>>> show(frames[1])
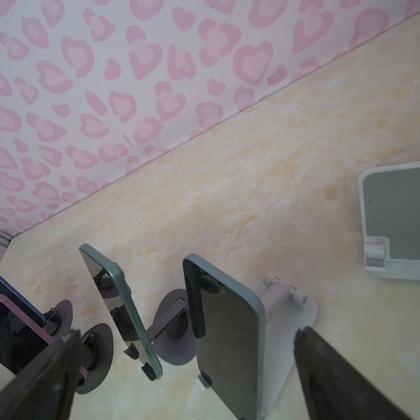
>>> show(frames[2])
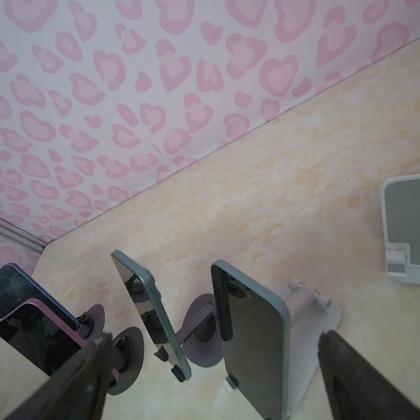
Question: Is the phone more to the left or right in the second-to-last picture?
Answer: left

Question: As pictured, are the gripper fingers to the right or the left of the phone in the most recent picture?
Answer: right

